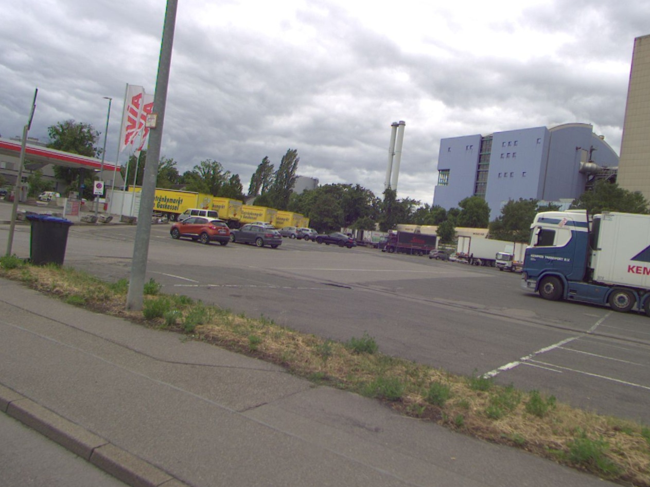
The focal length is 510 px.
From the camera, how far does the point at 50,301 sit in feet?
24.3

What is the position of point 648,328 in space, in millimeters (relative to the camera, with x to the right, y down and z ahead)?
(10975, 2769, 16591)

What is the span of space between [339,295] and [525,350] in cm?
611

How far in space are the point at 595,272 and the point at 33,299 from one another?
821 inches

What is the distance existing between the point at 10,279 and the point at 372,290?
37.2ft

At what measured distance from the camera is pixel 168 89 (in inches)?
285

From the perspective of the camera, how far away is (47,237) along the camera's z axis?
34.2 feet

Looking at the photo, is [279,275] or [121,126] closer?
[279,275]

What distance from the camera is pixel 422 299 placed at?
17.1 m

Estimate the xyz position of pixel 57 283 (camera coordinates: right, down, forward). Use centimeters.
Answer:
(-431, 62, 852)

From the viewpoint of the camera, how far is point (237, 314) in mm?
8173

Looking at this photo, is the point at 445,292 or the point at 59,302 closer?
the point at 59,302

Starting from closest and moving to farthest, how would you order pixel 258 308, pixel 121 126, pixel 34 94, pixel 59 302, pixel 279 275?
pixel 59 302 < pixel 258 308 < pixel 34 94 < pixel 279 275 < pixel 121 126

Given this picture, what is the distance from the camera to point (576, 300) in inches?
832

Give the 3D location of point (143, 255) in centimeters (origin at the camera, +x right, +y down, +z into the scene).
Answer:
(-251, 17, 723)

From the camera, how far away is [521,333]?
1140cm

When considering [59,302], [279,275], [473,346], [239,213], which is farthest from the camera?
[239,213]

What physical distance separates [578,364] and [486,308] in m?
9.06

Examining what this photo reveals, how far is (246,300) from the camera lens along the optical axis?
33.9 ft

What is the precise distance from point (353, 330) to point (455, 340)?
184 centimetres

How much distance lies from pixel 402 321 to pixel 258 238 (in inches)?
1003

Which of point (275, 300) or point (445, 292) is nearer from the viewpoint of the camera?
point (275, 300)

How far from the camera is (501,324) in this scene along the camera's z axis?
1316cm
